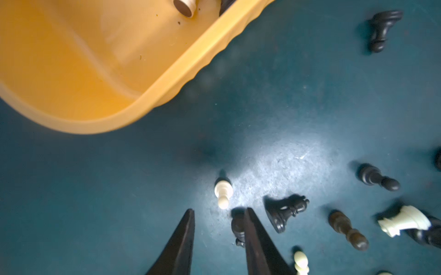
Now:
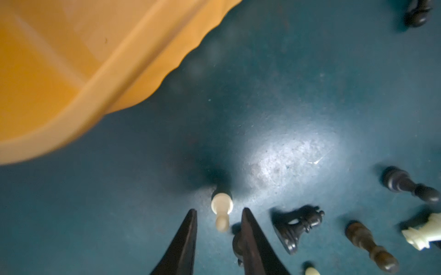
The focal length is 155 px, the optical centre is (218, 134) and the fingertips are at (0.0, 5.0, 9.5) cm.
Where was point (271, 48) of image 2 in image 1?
[264, 65]
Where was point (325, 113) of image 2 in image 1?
[308, 117]
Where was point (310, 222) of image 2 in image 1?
[296, 208]
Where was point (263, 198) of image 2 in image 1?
[258, 187]
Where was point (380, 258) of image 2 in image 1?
[353, 238]
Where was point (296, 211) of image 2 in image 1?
[286, 199]
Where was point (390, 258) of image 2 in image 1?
[361, 238]
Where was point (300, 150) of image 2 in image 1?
[288, 147]
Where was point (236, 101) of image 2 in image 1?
[237, 106]
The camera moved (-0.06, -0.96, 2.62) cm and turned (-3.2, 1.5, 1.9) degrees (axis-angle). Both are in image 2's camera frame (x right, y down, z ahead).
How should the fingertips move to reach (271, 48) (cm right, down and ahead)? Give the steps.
In image 1: (264, 65)
Lens distortion: small
Corrected for the turn = (264, 65) rotated by (3.2, -1.5, -1.9) degrees = (258, 53)
Shift in x = 258 - 271 = -13 px
Pixels from centre = 258 - 218 = 40 px
Depth = (focal length * move right - pixels from centre * move ahead) / shift = (155 * (-0.06) - 40 * 2.62) / (-13) = (-9.3 - 104.8) / (-13) = -114.1 / (-13) = 8.8 cm
Right of the camera: about 3.0 cm
Down from the camera: about -4.6 cm
Offset = (right, down, depth) - fingertips = (3.0, -4.6, 8.8) - (0.0, 5.0, 9.5) = (3.0, -9.6, -0.7) cm
Between the fingers? no
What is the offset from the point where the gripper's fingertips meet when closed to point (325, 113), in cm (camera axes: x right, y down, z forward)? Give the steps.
In image 1: (308, 117)
Lens distortion: small
Corrected for the turn = (308, 117) rotated by (3.2, -1.5, -1.9) degrees = (303, 106)
Shift in x = 303 - 325 = -22 px
Pixels from centre = 303 - 218 = 85 px
Depth = (focal length * move right - pixels from centre * move ahead) / shift = (155 * (-0.06) - 85 * 2.62) / (-22) = (-9.3 - 222.7) / (-22) = -232 / (-22) = 10.5 cm
Right of the camera = (x - centre x) * depth / focal length = (325 - 218) * 10.5 / 155 = 7.2 cm
Down from the camera = (y - centre y) * depth / focal length = (113 - 134) * 10.5 / 155 = -1.4 cm
Offset = (right, down, depth) - fingertips = (7.2, -1.4, 10.5) - (0.0, 5.0, 9.5) = (7.2, -6.4, 1.0) cm
Between the fingers? no
